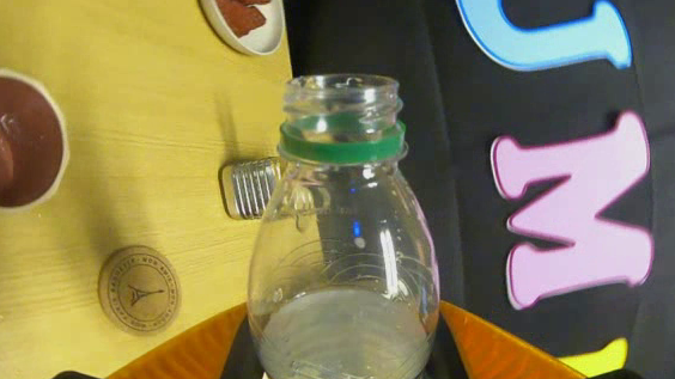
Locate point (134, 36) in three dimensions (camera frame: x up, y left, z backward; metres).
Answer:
(0.185, 0.226, -0.357)

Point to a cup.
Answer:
[2,139]

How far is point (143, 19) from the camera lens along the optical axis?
14.47 inches

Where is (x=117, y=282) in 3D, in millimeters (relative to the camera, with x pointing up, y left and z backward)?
(-102, 197, -306)

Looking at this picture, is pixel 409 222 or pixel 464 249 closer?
pixel 409 222

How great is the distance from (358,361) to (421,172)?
0.588m

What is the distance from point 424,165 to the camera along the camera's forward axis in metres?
0.661

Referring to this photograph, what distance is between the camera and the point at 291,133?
0.093 meters

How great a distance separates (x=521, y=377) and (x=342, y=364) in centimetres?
4.9

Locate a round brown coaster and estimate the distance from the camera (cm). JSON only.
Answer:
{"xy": [138, 288], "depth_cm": 32.5}

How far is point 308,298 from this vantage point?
0.099m

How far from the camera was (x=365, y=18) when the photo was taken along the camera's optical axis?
65.2cm

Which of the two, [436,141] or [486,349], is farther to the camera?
[436,141]

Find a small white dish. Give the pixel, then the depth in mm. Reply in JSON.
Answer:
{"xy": [241, 0], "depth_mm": 528}

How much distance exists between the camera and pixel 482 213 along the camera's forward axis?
2.107ft

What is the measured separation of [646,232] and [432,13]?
61.3 centimetres

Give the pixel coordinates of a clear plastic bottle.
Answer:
(344, 262)

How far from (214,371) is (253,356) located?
0.055ft

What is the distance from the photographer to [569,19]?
53.5cm

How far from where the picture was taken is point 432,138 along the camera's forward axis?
649 millimetres
